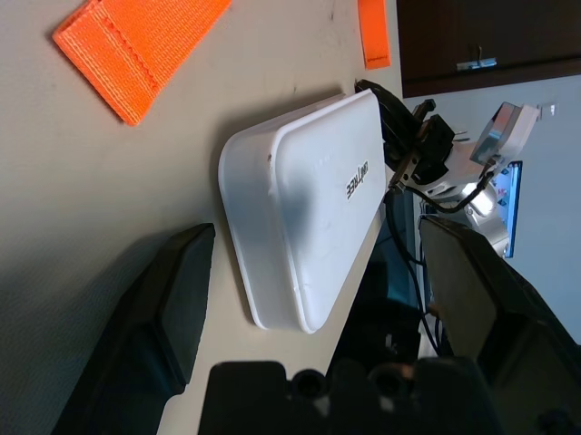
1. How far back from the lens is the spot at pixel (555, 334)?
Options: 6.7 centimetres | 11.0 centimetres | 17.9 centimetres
6.7 centimetres
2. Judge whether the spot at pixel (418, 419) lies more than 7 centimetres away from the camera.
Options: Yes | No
No
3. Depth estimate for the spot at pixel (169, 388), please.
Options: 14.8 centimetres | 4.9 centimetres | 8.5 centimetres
8.5 centimetres
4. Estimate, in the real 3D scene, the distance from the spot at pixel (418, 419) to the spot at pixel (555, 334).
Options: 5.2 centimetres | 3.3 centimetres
3.3 centimetres
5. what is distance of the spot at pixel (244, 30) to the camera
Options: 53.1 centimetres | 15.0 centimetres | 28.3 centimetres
15.0 centimetres
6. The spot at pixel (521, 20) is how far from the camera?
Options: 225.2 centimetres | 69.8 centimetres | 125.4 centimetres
225.2 centimetres
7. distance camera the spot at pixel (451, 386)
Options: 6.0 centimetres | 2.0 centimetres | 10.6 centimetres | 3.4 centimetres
6.0 centimetres
